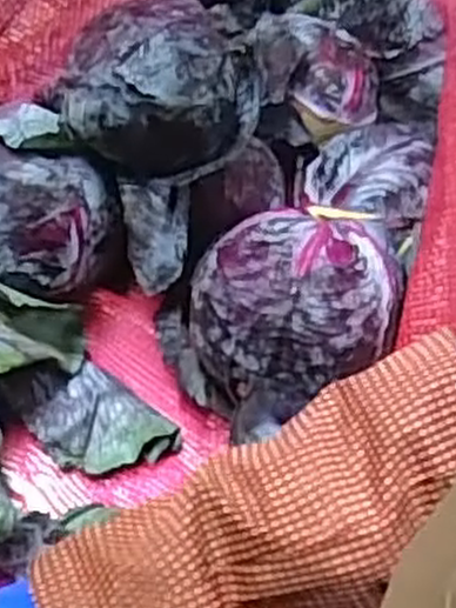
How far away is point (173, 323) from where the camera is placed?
0.677m

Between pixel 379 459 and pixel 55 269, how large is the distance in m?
0.309

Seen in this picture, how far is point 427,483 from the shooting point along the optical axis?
409 millimetres

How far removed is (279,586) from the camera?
1.363 ft

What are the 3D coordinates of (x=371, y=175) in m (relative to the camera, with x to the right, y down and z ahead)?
(0.104, -0.094, 0.691)

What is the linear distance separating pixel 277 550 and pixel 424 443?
0.252 feet

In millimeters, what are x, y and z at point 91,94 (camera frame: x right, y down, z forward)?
(-88, -135, 595)

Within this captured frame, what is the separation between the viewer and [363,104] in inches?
29.90

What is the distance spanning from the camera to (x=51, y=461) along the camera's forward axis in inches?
25.46

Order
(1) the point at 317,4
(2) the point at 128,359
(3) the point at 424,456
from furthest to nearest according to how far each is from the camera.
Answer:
(1) the point at 317,4, (2) the point at 128,359, (3) the point at 424,456

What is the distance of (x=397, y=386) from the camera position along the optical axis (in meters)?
0.435

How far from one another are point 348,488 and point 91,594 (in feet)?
0.389

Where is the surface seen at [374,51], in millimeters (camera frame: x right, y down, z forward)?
(121, -210, 778)

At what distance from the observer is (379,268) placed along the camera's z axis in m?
0.619

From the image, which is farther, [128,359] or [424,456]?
[128,359]

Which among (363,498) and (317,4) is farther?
(317,4)

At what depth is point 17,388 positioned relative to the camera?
656mm

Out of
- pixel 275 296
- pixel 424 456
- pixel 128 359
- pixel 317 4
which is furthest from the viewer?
pixel 317 4

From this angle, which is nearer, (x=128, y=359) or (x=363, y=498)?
(x=363, y=498)

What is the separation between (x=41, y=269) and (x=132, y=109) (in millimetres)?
136

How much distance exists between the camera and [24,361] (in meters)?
0.619

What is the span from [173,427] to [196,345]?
2.33 inches

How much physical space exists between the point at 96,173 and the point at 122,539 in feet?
0.991
